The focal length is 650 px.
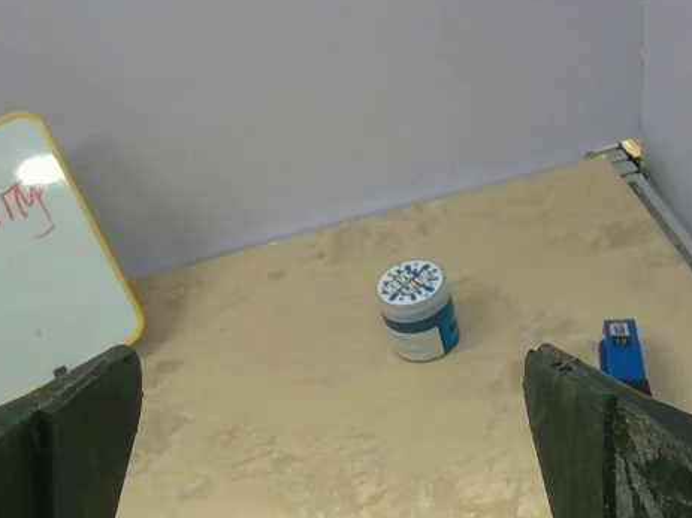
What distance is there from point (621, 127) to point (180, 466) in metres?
0.61

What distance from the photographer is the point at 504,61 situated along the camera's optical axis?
2.371ft

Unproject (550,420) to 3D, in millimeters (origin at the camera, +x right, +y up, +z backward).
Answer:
(42, -33, -131)

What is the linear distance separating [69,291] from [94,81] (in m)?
0.23

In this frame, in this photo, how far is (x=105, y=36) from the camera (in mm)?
693

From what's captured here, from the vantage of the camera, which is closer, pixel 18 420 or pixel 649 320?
pixel 18 420

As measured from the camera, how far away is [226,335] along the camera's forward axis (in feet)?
2.28

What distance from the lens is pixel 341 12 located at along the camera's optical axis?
2.256ft

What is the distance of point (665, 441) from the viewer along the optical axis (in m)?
0.09

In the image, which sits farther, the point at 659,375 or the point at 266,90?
the point at 266,90

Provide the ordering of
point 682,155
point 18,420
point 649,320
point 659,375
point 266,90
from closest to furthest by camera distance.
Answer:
1. point 18,420
2. point 659,375
3. point 649,320
4. point 682,155
5. point 266,90

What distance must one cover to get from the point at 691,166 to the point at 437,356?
31.2 cm

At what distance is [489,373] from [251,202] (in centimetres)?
39.2

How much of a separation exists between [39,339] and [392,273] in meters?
0.38

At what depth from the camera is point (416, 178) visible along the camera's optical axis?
799mm

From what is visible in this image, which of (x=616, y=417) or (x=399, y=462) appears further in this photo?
(x=399, y=462)

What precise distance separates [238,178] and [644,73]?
47.4cm

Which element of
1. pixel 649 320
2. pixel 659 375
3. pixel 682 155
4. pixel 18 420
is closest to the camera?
pixel 18 420

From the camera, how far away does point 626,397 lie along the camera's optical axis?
4.19 inches

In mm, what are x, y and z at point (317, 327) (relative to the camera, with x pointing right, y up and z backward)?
(-29, -71, -662)

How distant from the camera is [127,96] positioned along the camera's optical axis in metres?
0.73

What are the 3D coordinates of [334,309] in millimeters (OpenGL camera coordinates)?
(-13, -54, -677)

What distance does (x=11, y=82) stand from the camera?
0.72 metres
